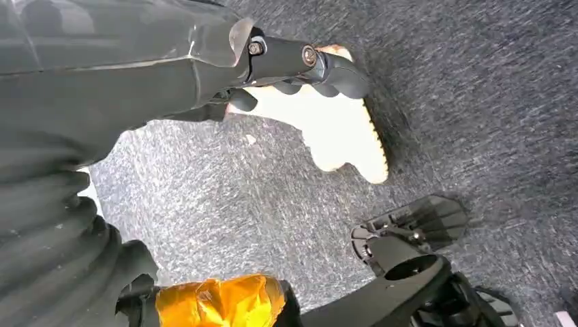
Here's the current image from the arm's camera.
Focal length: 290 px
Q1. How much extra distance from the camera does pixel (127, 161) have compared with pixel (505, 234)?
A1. ~639 mm

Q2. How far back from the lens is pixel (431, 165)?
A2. ~578 mm

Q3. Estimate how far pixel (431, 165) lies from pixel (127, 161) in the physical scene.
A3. ~1108 mm

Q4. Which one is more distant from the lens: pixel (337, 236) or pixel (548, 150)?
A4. Pixel (337, 236)

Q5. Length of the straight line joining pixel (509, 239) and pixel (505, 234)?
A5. ~10 mm

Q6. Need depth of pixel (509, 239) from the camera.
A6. ~521 mm

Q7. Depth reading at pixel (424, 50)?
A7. ~562 mm

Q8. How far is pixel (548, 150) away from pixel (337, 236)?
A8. ~436 mm

